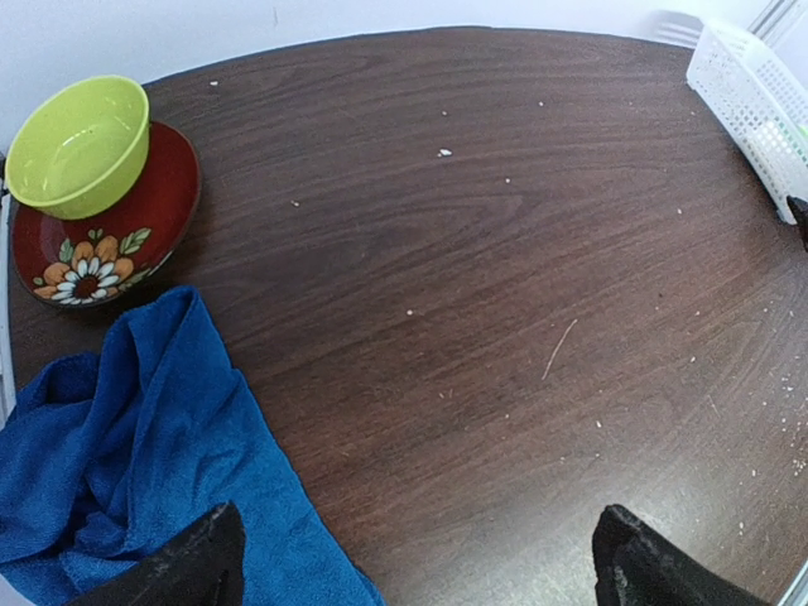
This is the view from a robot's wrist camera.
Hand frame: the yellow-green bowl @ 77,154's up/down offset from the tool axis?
Up 0.101 m
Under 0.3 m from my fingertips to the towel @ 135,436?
Yes
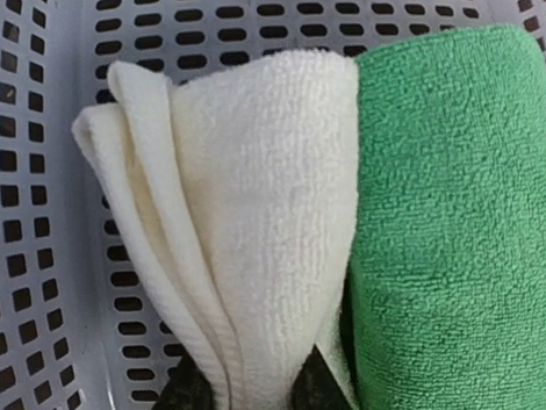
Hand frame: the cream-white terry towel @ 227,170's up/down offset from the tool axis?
Up 0.049 m
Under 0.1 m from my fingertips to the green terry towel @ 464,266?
Yes
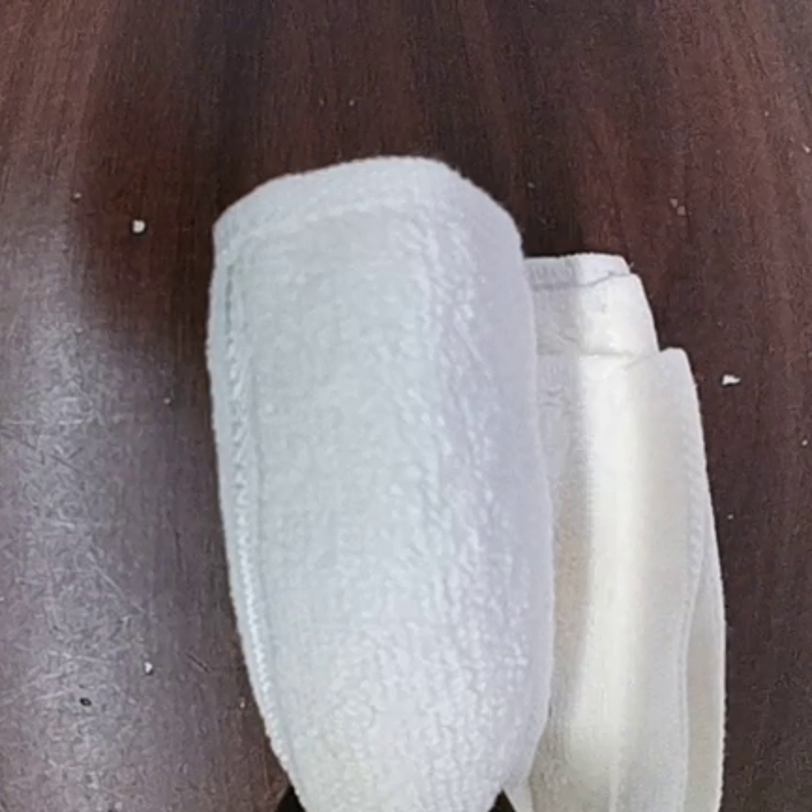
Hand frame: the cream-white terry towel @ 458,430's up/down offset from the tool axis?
Up 0.063 m
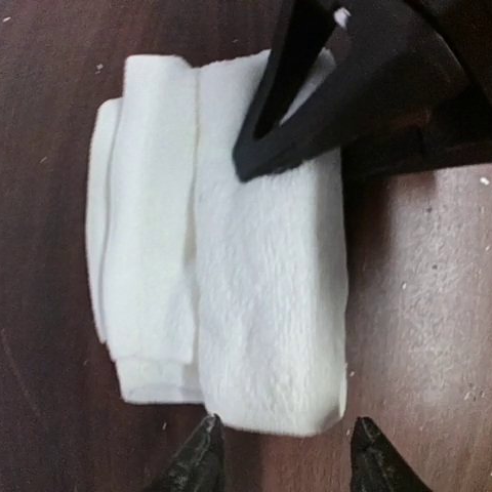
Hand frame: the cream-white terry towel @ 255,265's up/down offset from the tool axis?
Up 0.041 m
